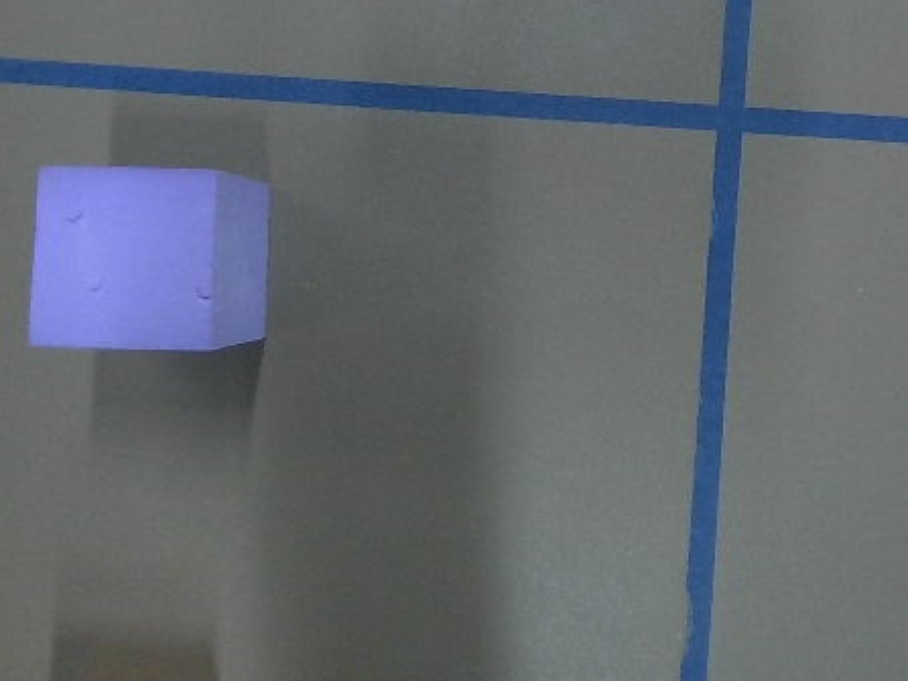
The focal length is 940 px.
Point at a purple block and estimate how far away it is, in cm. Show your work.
Position in the image: (149, 253)
Edge pixels: (35, 255), (267, 262)
Span in pixels = sqrt((267 - 35)^2 + (262 - 255)^2) = 232 px
Real span: about 8.0 cm
Distance = focal length * real span / span in pixels = 940 * 8.0 / 232 = 32.4 cm
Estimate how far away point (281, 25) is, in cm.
37.6
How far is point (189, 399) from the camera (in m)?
0.367
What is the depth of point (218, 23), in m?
0.377
